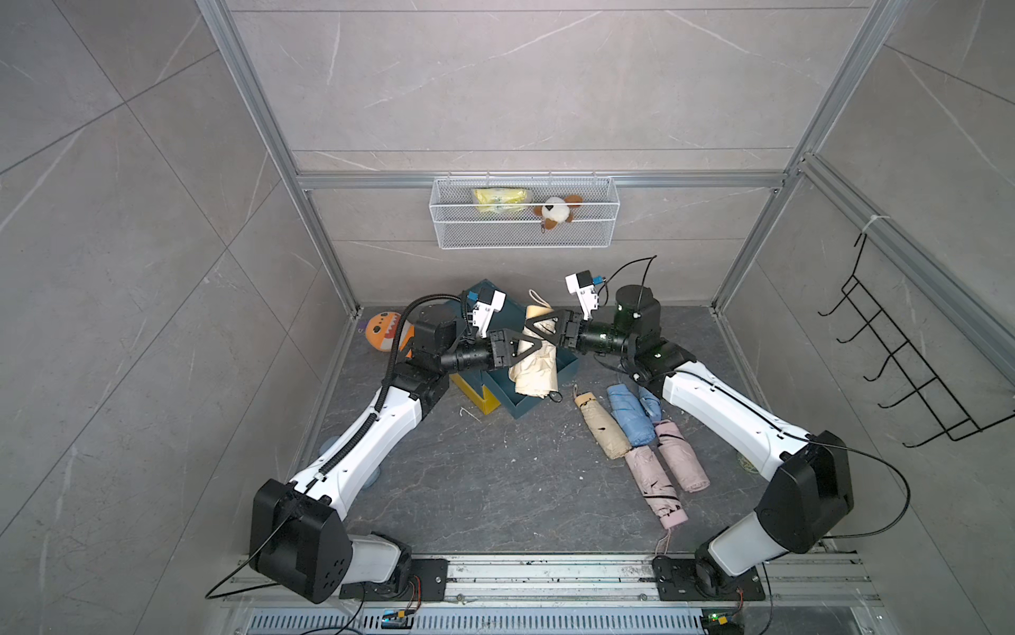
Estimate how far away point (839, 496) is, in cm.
45.2
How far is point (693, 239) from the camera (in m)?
1.091
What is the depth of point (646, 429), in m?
0.915
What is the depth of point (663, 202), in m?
1.000
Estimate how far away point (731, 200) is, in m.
1.001
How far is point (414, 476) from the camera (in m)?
0.888
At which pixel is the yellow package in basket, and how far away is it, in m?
(487, 199), 0.854 m
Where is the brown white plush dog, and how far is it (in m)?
(555, 210), 0.871 m
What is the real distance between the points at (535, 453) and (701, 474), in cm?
36.9
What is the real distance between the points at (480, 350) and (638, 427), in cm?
49.0
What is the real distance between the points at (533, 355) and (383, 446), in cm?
29.7
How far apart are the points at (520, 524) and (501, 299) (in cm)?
48.6
